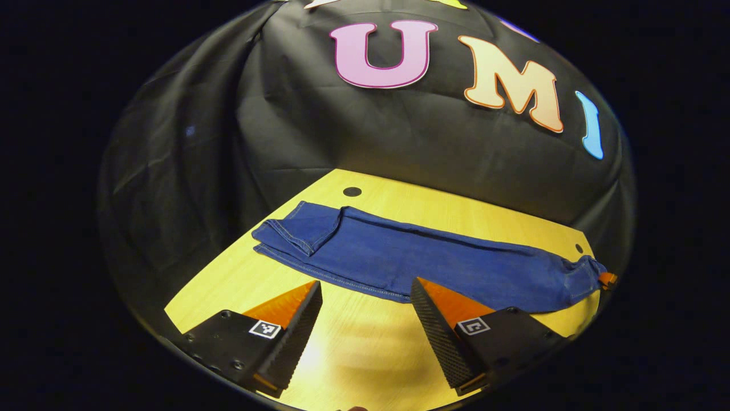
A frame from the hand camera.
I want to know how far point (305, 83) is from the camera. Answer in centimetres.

45.4 centimetres

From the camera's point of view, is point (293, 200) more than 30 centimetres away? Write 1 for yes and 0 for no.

1

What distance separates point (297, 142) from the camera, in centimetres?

61.2 centimetres

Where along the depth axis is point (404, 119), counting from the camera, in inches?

17.5 inches

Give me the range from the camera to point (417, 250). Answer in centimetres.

33.7 centimetres

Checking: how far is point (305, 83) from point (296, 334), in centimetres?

69.4 centimetres

